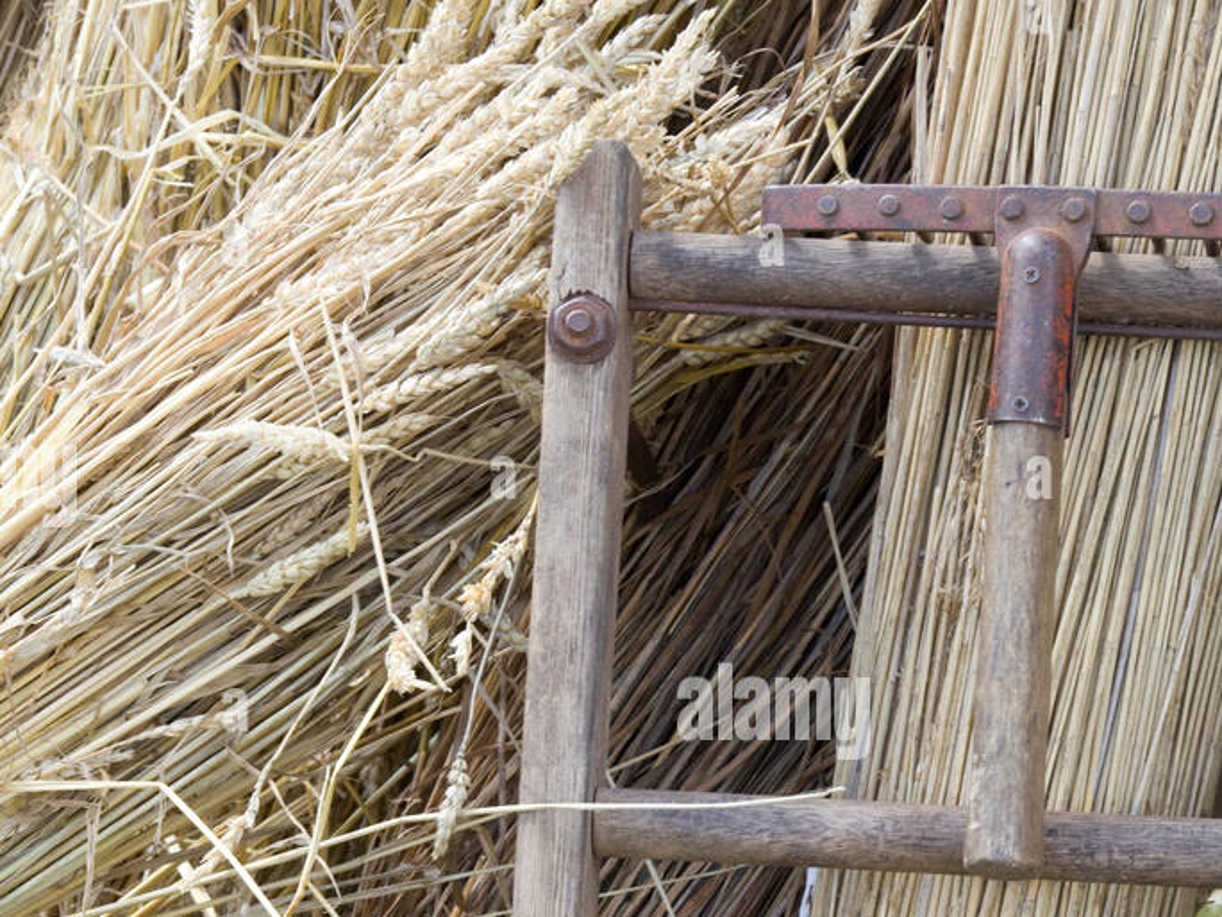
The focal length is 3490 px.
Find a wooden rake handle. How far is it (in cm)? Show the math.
Position in the image: (1022, 551)
Opposite edges: (1001, 873), (1042, 227)
Size in the image = √((1042 - 1001)² + (873 - 227)²) = 647 px
Actual size ≈ 30.3 cm
Depth = focal length · actual size / size in the image = 3490 · 30.3 / 647 = 163.4 cm
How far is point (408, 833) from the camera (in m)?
1.947
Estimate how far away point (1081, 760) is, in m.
1.730
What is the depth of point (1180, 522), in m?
1.739
